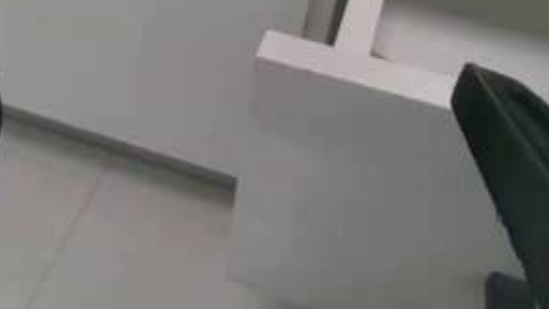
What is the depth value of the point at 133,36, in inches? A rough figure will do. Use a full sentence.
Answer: In this image, the depth of the point at 133,36 is roughly 23in.
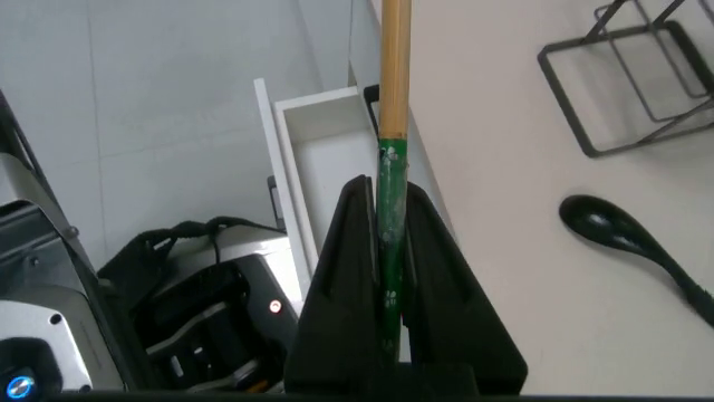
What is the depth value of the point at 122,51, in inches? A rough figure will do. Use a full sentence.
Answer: In this image, the depth of the point at 122,51 is roughly 50in.
